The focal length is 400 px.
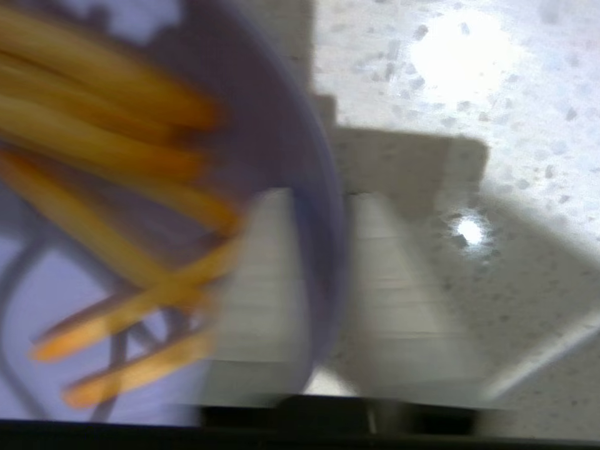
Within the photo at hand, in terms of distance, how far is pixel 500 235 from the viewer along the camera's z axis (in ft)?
0.412

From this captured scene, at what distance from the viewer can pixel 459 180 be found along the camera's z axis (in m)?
0.117

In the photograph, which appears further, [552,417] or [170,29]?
[552,417]

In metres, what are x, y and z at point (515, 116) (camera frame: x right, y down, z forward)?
(0.055, -0.028, 0.107)

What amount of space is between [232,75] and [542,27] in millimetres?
75

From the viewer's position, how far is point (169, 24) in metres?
0.103

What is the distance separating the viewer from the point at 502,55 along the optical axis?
10.0 cm

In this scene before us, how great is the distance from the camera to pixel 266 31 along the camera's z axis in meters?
0.101

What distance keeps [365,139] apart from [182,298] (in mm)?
82

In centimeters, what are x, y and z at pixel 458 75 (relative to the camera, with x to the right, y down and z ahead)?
(3.9, -3.7, 10.3)

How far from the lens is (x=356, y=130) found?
112 millimetres

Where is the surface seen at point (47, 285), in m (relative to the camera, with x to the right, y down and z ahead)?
(-0.095, 0.023, 0.145)

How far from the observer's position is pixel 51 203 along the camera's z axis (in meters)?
0.128

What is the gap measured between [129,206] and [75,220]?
0.063 ft

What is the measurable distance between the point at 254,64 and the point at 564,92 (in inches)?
3.06

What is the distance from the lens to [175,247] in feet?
0.438

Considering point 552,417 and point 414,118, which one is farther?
point 552,417

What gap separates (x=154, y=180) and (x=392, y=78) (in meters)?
0.075

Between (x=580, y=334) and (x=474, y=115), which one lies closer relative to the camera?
(x=474, y=115)

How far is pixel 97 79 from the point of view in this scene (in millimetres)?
109
